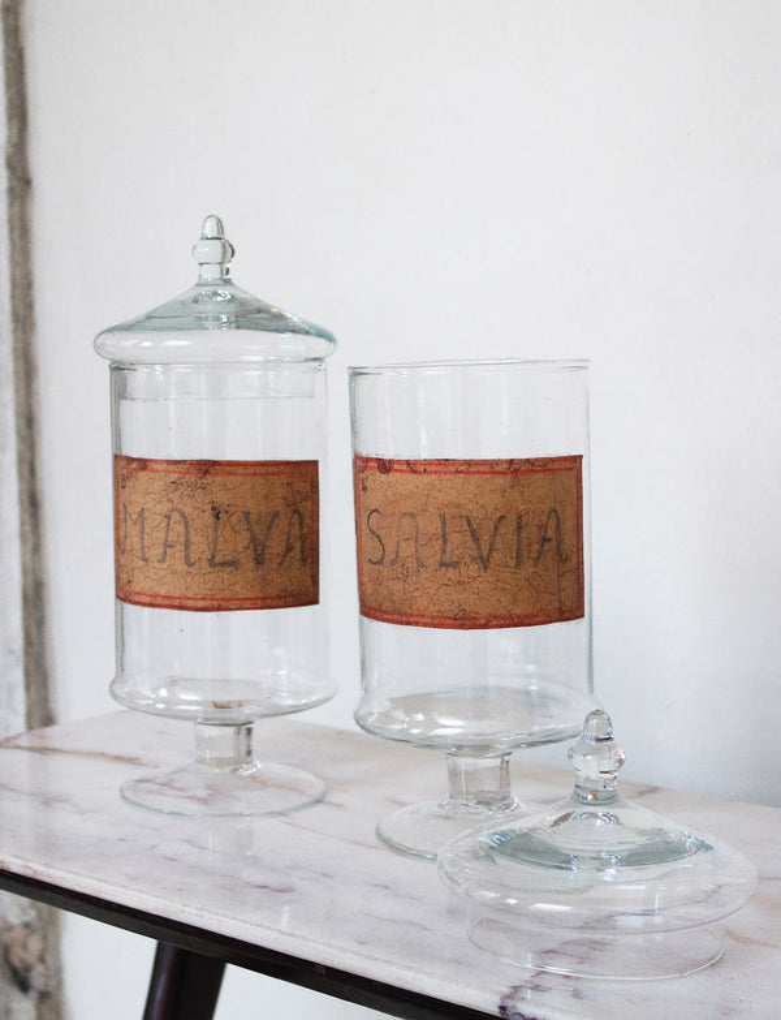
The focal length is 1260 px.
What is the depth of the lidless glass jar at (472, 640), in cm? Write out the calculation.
Opposite edges: (425, 365), (435, 859)
True size: about 24.7 cm
Size in pixels = sqrt((435 - 425)^2 + (859 - 365)^2) = 494 px
Depth = focal length * true size / size in pixels = 1260 * 24.7 / 494 = 63.0 cm
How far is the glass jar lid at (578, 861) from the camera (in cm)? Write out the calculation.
Opposite edges: (440, 859), (754, 885)
True size: about 12.0 cm
Size in pixels = sqrt((754 - 440)^2 + (885 - 859)^2) = 315 px
Depth = focal length * true size / size in pixels = 1260 * 12.0 / 315 = 48.0 cm
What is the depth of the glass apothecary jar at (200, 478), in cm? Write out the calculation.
Opposite edges: (215, 215), (211, 817)
True size: about 34.9 cm
Size in pixels = sqrt((215 - 211)^2 + (817 - 215)^2) = 602 px
Depth = focal length * true size / size in pixels = 1260 * 34.9 / 602 = 73.0 cm
